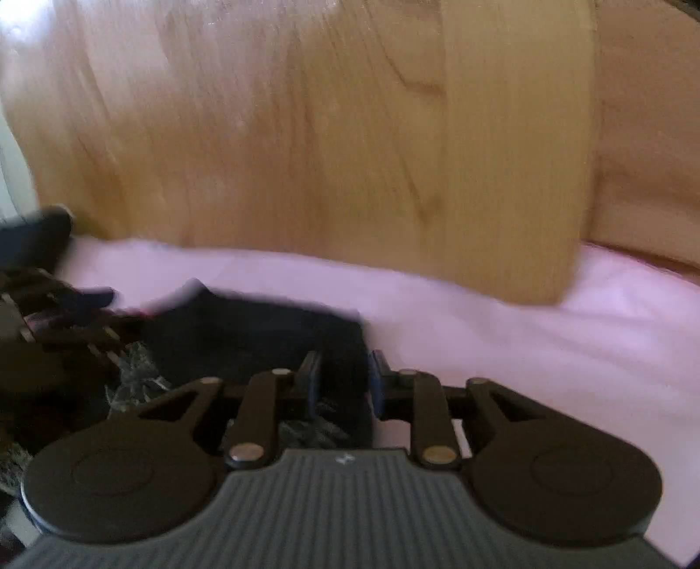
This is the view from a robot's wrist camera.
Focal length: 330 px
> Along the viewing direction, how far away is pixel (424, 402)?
Roughly 0.080 m.
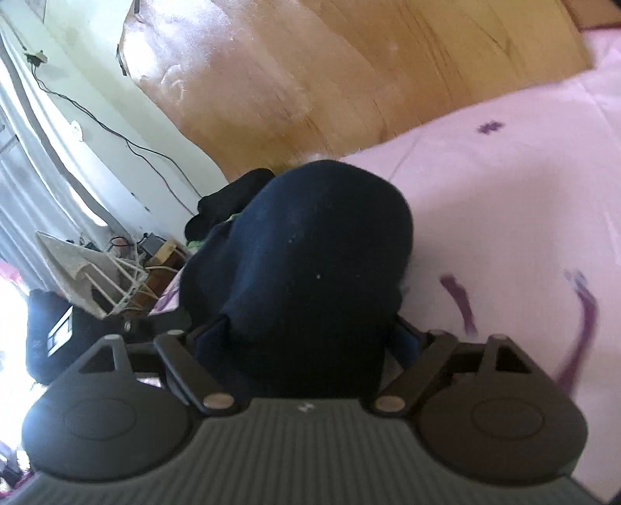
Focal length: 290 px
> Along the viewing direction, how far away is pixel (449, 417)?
Roughly 0.049 m.
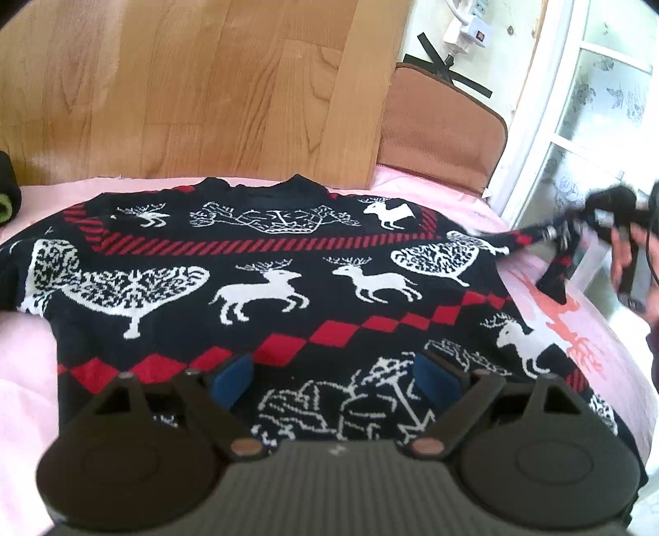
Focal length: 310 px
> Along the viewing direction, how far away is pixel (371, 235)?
Roughly 0.304 m.
